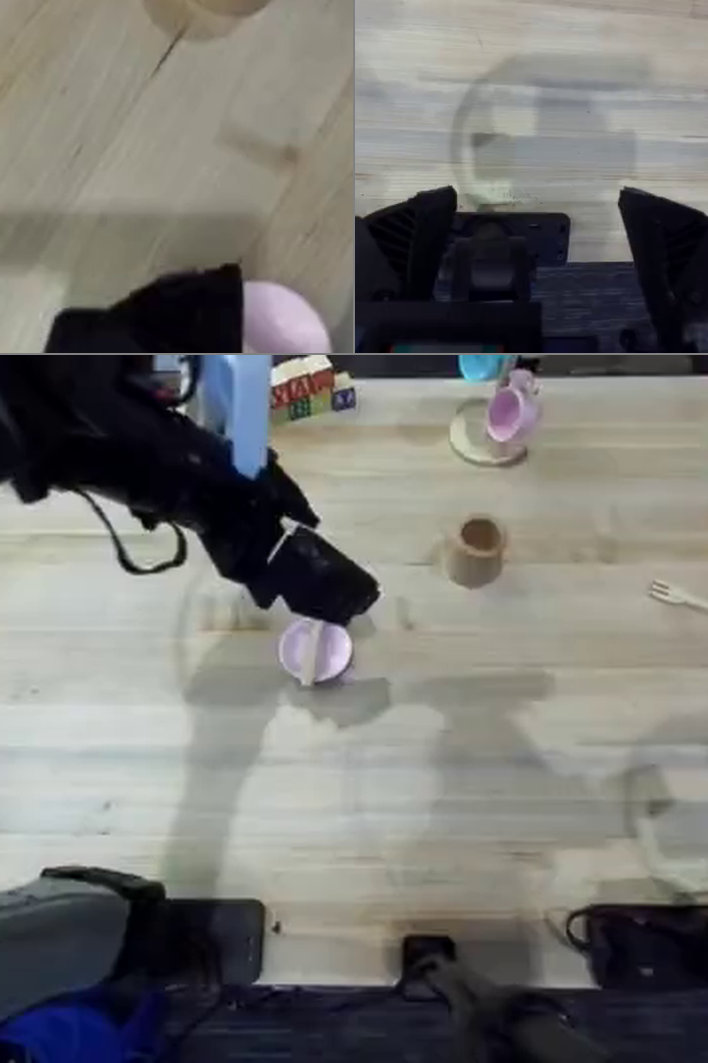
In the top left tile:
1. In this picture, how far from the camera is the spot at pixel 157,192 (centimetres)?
approximately 35.5 centimetres
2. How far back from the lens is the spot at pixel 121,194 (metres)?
approximately 0.353 metres
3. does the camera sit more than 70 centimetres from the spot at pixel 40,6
nope
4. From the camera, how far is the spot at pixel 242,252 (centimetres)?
approximately 35.3 centimetres
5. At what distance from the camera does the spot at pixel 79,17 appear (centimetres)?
approximately 37.0 centimetres
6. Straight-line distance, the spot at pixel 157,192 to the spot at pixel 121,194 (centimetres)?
approximately 1.8 centimetres
